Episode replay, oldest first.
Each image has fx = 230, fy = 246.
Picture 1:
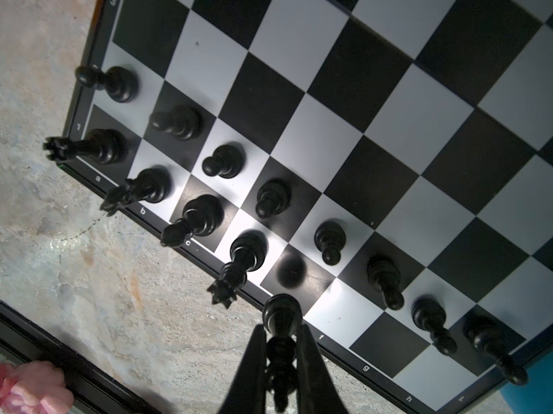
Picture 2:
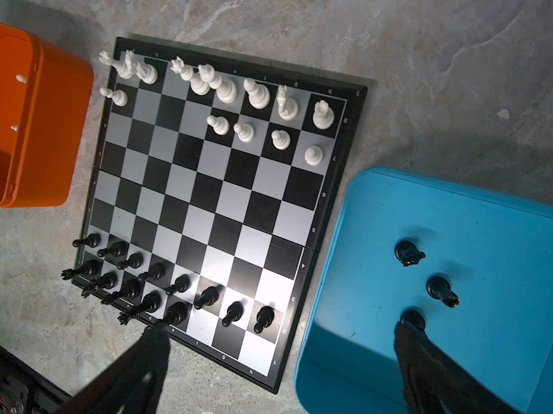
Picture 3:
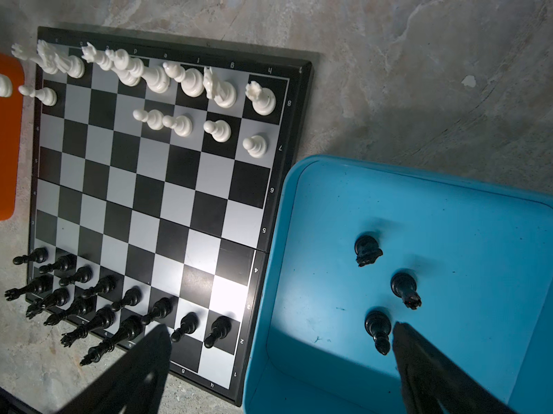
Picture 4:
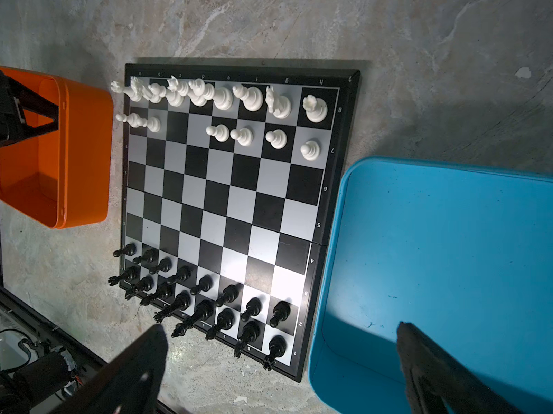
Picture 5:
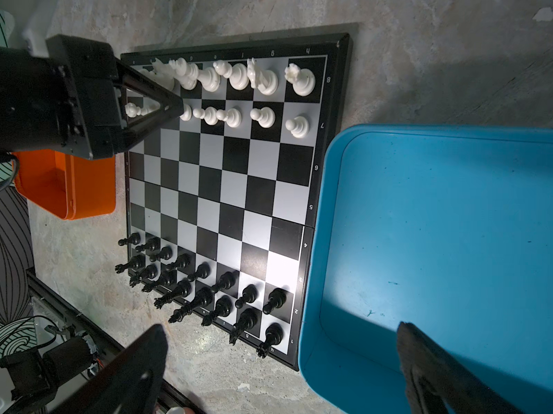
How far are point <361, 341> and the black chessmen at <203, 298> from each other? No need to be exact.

About 17 centimetres

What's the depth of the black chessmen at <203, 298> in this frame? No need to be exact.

About 27 centimetres

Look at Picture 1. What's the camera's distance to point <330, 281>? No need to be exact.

About 13 centimetres

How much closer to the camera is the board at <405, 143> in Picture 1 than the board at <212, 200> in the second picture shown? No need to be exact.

14 centimetres

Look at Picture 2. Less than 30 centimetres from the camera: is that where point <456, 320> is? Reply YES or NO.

YES

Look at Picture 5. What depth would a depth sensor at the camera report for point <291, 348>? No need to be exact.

About 23 centimetres

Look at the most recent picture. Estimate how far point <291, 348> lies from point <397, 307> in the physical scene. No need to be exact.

About 11 centimetres

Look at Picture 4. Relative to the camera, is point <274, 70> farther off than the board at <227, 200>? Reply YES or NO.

NO

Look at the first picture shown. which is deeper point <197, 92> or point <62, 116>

Point <62, 116>

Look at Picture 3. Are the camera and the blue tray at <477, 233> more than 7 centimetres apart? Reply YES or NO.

YES

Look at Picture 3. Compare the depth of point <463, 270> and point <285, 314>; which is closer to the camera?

Point <463, 270>

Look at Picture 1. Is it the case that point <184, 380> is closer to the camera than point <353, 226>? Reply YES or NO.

NO

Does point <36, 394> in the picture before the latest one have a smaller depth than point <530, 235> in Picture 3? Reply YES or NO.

NO

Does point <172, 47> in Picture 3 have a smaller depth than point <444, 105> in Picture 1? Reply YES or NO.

NO

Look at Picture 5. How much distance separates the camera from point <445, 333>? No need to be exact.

About 18 centimetres

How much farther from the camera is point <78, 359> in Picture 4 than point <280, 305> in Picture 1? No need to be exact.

32 centimetres

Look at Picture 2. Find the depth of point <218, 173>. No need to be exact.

About 24 centimetres

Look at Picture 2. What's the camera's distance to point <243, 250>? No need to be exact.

About 23 centimetres

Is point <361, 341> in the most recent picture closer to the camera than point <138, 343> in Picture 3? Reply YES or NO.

NO

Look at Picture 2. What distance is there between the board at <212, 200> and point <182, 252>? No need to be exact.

About 6 centimetres

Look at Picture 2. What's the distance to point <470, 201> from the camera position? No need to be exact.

About 19 centimetres

